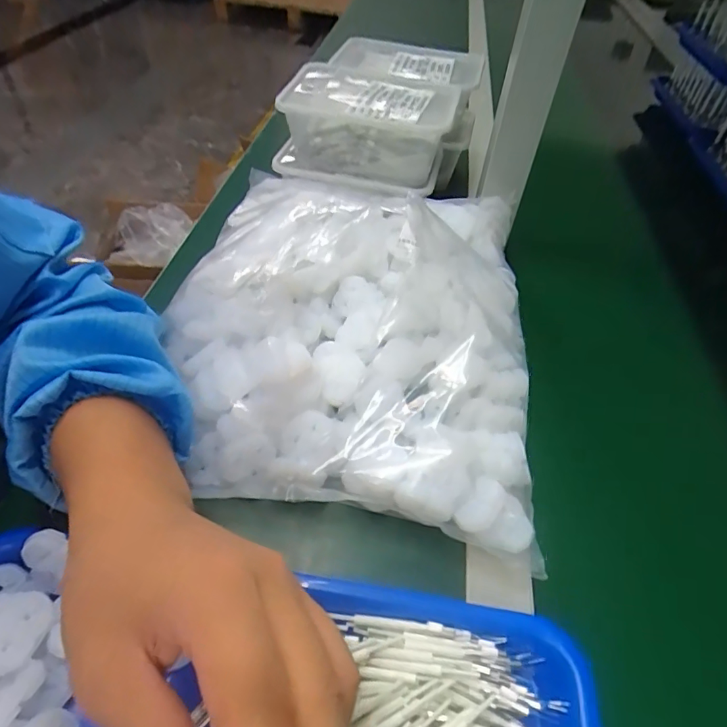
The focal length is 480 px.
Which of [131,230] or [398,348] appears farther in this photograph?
[131,230]

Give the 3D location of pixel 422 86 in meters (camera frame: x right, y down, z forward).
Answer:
(0.057, -0.269, 0.462)

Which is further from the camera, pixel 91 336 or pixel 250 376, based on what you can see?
pixel 250 376

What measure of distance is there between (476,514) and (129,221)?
753 millimetres

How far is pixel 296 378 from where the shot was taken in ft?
1.007

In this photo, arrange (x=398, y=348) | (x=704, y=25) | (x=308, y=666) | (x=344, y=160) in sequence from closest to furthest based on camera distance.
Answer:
(x=308, y=666), (x=398, y=348), (x=344, y=160), (x=704, y=25)

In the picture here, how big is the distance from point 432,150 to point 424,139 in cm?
1.3

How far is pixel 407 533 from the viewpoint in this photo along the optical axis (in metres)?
0.303

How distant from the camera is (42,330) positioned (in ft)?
0.861

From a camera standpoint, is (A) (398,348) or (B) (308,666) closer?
(B) (308,666)

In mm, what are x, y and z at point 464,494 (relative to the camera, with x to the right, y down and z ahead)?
(62, 81, 293)

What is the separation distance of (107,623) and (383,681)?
0.451 feet

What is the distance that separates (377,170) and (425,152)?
0.158ft

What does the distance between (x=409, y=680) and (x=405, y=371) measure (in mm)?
192

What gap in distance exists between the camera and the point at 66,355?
10.51 inches

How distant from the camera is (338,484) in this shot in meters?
0.296

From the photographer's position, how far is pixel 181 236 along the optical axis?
0.822 meters

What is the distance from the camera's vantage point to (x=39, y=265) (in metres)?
0.287

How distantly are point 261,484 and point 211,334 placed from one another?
0.409 feet

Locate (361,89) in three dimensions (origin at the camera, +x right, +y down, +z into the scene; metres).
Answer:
(-0.002, -0.264, 0.457)

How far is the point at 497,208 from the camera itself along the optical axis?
45.5 centimetres

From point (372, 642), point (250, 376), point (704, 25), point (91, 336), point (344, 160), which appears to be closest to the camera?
point (372, 642)

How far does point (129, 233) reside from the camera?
786 millimetres
